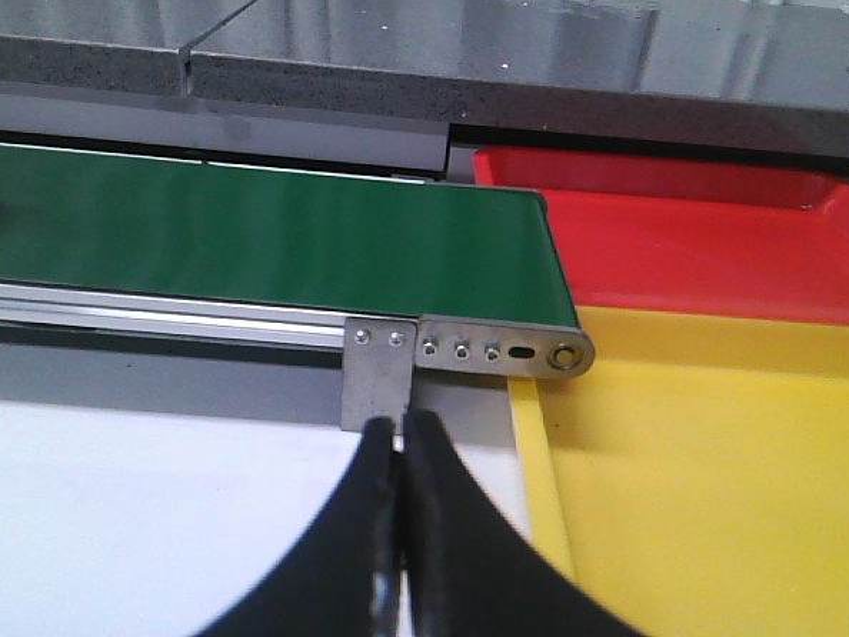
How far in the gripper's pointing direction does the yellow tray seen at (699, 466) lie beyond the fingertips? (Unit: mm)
193
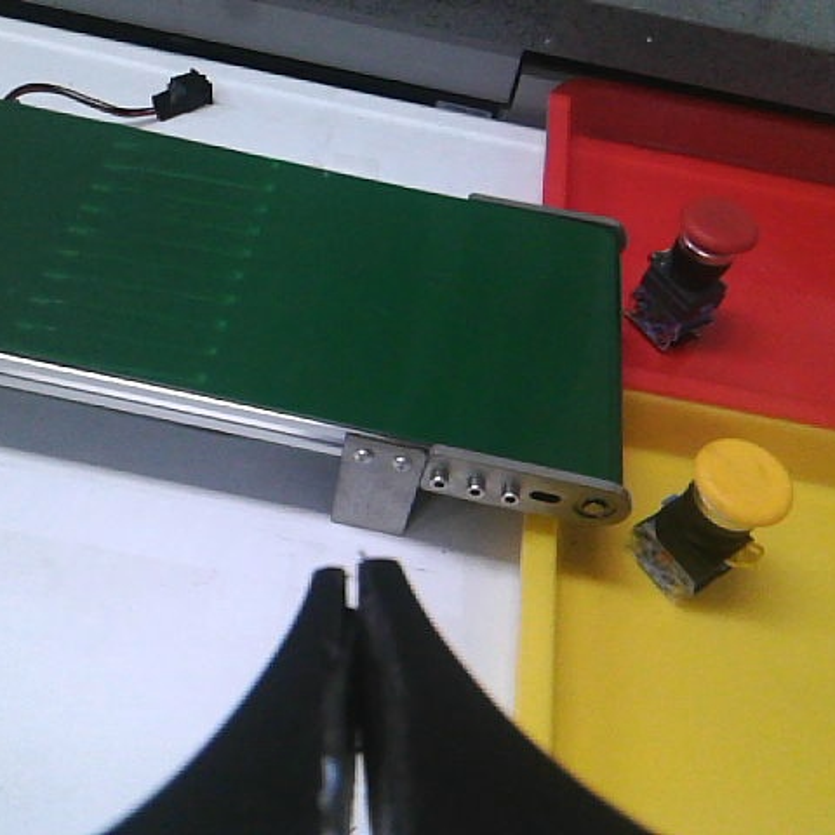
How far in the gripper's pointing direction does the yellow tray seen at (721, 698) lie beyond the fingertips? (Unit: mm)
192
